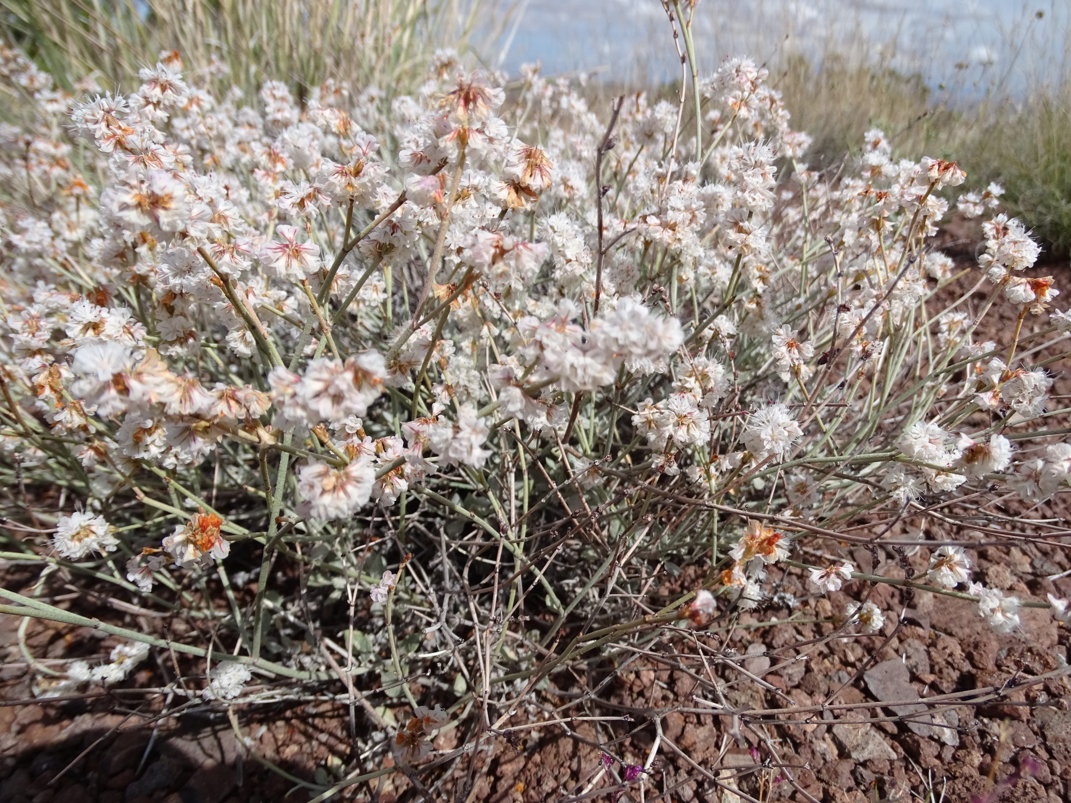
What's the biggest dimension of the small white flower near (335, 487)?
approximately 16 mm
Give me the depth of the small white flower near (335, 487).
approximately 149 mm
